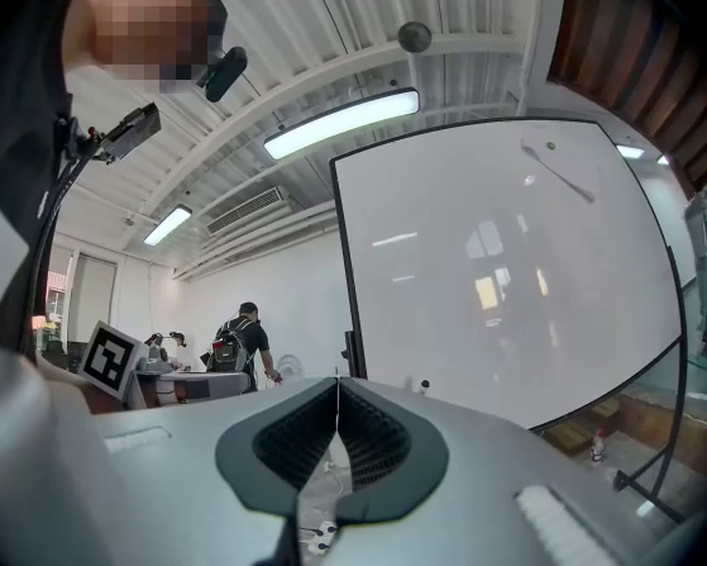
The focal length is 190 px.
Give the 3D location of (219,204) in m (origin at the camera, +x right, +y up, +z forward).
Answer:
(-1.726, 1.034, 2.045)

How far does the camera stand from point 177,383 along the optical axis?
0.14 meters

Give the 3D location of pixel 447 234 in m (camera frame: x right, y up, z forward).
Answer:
(0.229, 0.117, 0.439)

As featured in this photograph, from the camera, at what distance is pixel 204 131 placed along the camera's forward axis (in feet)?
3.68

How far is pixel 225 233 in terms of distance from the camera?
7.887ft

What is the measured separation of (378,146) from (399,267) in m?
0.42

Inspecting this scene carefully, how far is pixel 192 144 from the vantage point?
3.921ft

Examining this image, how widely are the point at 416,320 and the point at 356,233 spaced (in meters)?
0.27

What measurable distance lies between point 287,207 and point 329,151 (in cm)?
78.7

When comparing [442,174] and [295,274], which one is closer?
[442,174]

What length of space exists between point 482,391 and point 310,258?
2412 mm

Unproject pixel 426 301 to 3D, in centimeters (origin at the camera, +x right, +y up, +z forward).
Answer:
(16.8, -4.3, 42.5)

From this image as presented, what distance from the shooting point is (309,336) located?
228.7cm

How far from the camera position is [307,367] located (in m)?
2.19

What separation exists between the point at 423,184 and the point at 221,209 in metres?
2.67

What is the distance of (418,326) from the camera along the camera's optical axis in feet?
1.38

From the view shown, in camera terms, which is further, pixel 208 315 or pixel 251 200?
pixel 208 315

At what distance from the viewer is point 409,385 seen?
1.309 feet

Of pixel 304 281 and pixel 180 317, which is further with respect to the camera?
pixel 180 317

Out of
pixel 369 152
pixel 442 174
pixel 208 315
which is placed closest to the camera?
pixel 442 174

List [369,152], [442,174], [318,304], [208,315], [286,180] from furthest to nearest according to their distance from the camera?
[208,315] > [318,304] > [286,180] > [369,152] > [442,174]

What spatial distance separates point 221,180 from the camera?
1708 millimetres

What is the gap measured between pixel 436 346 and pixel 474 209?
0.35 metres
